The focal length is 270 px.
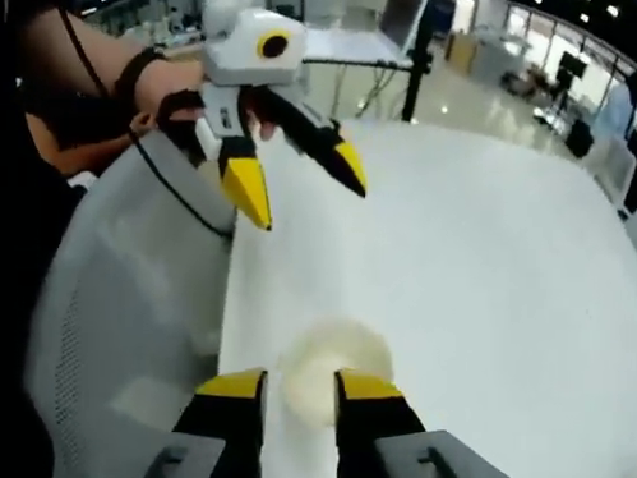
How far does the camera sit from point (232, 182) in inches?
6.70

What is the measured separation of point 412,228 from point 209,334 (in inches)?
11.76

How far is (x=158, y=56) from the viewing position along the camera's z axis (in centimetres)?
19.8

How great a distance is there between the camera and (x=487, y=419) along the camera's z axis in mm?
208

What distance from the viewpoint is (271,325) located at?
27.3cm

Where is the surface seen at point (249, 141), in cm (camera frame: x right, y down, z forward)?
(-4.8, -7.0, 17.9)

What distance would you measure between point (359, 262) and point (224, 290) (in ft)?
0.554

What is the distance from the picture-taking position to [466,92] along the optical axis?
3.108 metres

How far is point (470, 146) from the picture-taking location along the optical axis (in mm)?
544

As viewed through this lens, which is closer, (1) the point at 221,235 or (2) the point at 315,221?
(1) the point at 221,235

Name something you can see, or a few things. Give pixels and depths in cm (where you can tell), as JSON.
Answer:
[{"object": "grey mesh-backed chair", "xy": [118, 325]}, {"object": "cup", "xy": [335, 353], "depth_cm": 17.1}, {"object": "table", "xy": [488, 274], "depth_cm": 32.7}]

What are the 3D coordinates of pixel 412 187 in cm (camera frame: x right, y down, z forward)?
(15.7, -8.6, 42.5)

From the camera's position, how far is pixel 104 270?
18.4 centimetres

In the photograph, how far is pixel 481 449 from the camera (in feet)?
0.610

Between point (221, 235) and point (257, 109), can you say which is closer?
point (257, 109)

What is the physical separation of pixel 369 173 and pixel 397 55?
0.937 feet

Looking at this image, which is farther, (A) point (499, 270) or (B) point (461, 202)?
(B) point (461, 202)

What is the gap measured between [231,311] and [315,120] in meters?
0.213
